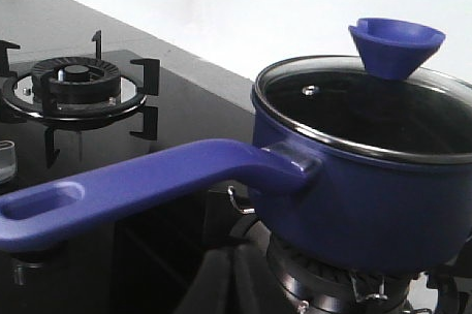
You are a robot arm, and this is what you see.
For the purple-blue lid knob, the width is 4 centimetres.
The purple-blue lid knob sits 29 centimetres from the camera.
